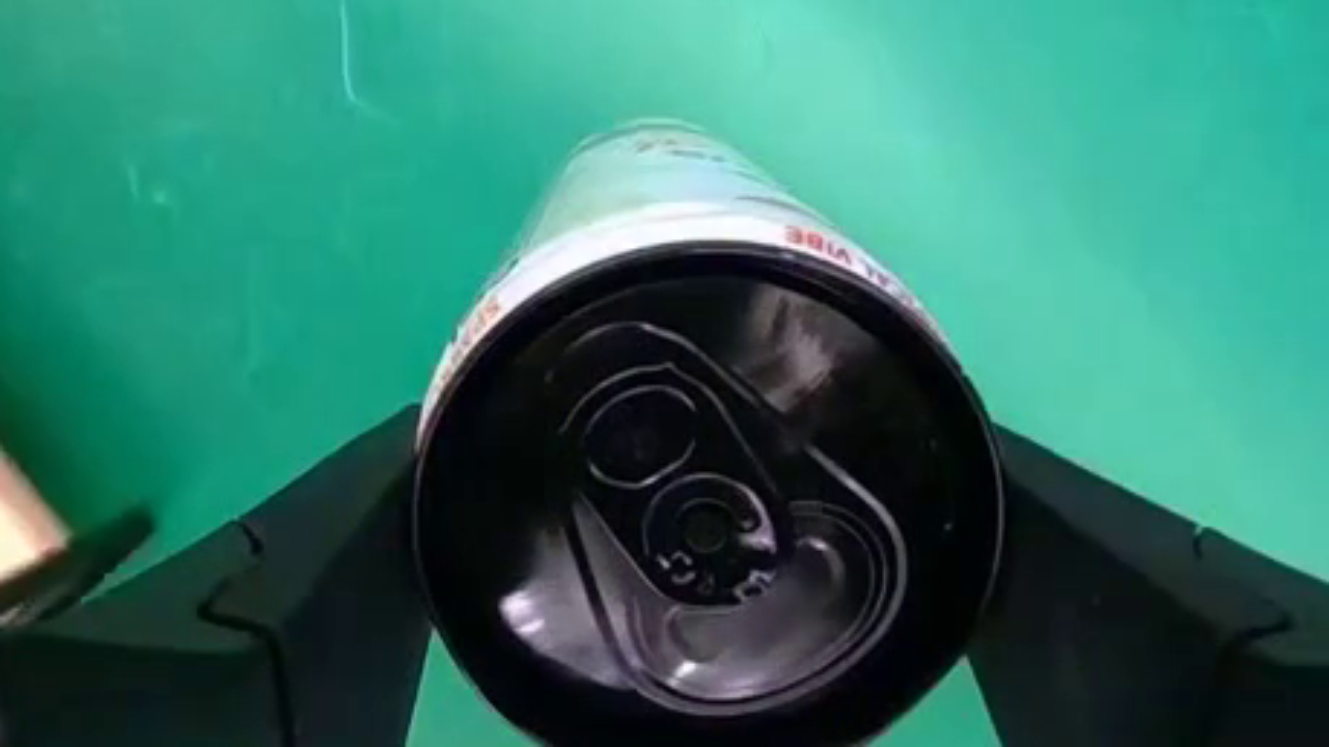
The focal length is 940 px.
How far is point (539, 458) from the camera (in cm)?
8.8
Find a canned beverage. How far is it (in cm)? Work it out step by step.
Pixel: (710, 482)
Edges: (543, 739), (866, 255)
Apparent size = √((866 - 543)² + (739 - 255)²) = 582 px
Physical size ≈ 5.5 cm
Depth = focal length × physical size / apparent size = 940 × 5.5 / 582 = 8.9 cm
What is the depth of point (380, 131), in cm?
29.7
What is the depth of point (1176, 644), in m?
0.064
